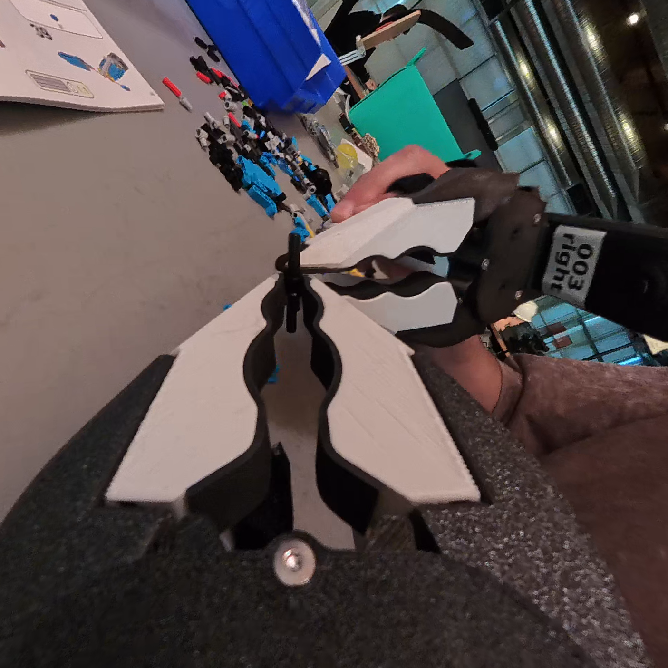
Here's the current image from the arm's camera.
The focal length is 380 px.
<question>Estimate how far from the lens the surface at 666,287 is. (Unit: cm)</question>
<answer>17.1cm or so.</answer>
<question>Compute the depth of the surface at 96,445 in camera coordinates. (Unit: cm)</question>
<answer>Estimated at 6.9cm.</answer>
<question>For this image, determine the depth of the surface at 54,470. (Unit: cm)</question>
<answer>It's roughly 6.4cm from the lens.</answer>
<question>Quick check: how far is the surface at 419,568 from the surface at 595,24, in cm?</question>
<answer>Close to 577.7cm.</answer>
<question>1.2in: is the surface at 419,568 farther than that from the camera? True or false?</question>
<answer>true</answer>
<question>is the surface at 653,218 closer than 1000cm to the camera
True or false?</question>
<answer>true</answer>
